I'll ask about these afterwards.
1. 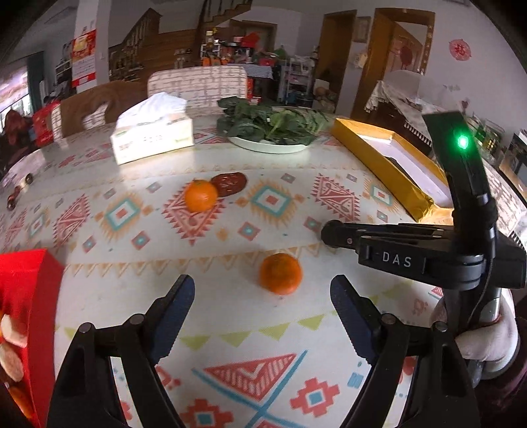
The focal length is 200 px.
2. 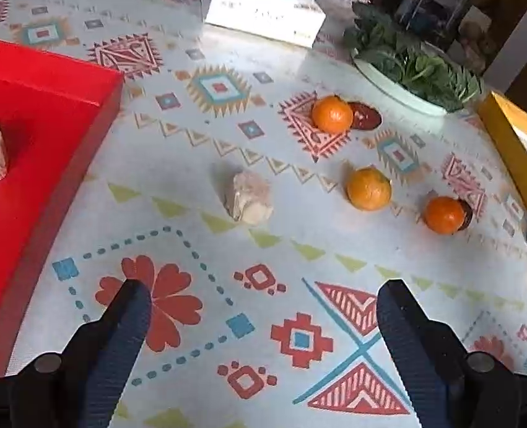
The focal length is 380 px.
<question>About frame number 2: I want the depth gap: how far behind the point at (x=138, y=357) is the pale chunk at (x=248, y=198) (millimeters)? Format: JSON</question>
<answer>{"answer_mm": 64}</answer>
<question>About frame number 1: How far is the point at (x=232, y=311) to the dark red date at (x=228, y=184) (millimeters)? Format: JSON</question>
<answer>{"answer_mm": 138}</answer>
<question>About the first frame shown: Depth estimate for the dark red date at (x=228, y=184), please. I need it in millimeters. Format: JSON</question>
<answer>{"answer_mm": 225}</answer>
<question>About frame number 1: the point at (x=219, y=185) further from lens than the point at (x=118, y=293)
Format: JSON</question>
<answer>{"answer": true}</answer>
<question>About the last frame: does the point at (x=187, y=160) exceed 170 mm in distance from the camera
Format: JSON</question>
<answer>{"answer": true}</answer>
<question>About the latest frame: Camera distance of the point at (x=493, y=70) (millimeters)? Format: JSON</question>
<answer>{"answer_mm": 2699}</answer>
